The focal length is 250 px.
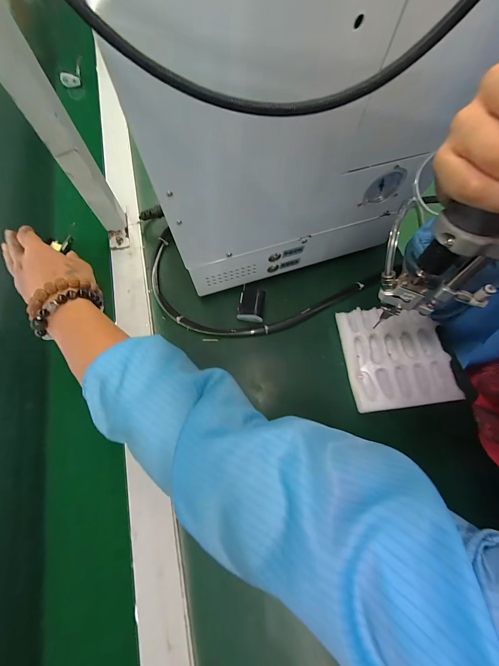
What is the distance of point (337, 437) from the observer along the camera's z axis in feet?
0.595

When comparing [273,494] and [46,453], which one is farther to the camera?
[46,453]

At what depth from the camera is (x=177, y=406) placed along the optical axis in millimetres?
187

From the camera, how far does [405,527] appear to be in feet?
0.398

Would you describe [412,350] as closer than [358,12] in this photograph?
No

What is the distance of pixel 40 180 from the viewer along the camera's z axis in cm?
38.8

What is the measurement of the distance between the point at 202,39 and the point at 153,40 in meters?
0.024

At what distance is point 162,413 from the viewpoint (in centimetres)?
18.2

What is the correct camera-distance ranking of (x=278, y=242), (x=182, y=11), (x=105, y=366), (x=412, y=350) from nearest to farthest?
(x=182, y=11) → (x=105, y=366) → (x=278, y=242) → (x=412, y=350)

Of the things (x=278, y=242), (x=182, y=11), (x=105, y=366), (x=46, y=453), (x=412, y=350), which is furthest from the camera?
(x=46, y=453)

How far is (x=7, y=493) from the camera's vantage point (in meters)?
0.470

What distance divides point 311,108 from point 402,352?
0.310 m

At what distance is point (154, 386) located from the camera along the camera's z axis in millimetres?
192

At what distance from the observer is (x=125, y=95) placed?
13.5 cm

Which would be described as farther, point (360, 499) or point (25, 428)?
point (25, 428)

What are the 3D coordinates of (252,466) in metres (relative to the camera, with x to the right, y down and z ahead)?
(0.002, 0.080, 0.152)

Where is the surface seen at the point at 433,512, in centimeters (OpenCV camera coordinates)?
(8.8, 8.6, 12.0)

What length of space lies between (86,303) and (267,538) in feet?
0.916

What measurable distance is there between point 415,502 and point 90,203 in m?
0.464

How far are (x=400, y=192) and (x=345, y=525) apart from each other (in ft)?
1.060

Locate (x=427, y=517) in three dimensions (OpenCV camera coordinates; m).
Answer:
(0.085, 0.088, 0.120)

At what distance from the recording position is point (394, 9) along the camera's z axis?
13.9 cm

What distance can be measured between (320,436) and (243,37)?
9.25 inches
